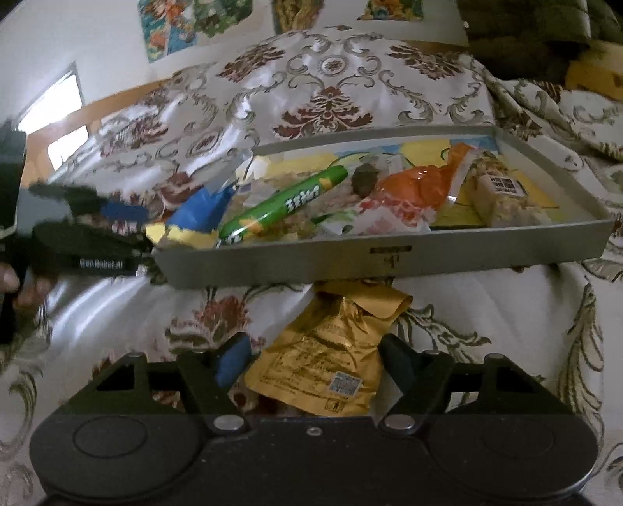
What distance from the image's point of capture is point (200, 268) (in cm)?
19.4

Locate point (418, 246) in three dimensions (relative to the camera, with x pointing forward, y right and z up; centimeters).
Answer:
(16.1, 6.0, 1.3)

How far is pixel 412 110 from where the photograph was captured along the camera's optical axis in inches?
16.74

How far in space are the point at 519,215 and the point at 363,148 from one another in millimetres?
246

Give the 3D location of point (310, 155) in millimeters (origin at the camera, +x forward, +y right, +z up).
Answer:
(377, -6, 154)

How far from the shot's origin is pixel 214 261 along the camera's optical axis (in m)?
0.188

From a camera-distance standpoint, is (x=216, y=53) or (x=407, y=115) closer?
(x=407, y=115)

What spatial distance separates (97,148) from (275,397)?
551mm

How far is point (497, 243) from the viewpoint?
0.504 ft

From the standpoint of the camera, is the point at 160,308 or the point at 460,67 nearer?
the point at 160,308

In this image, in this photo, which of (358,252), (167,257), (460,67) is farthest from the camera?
(460,67)

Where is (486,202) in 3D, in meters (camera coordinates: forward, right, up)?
(0.192, 0.132, 0.051)

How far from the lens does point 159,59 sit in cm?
84.0

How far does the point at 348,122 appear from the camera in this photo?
1.437ft

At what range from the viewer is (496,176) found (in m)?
0.196

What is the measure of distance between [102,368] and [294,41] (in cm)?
72.3

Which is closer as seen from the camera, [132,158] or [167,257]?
[167,257]

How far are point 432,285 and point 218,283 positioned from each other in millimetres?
145

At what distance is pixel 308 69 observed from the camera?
487mm

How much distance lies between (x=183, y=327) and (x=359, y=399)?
0.410 feet

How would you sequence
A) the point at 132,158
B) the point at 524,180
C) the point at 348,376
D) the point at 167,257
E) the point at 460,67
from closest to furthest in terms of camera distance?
the point at 348,376, the point at 167,257, the point at 524,180, the point at 132,158, the point at 460,67

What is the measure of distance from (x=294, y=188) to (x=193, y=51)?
43.02 inches

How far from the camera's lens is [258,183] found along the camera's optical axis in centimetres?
28.7
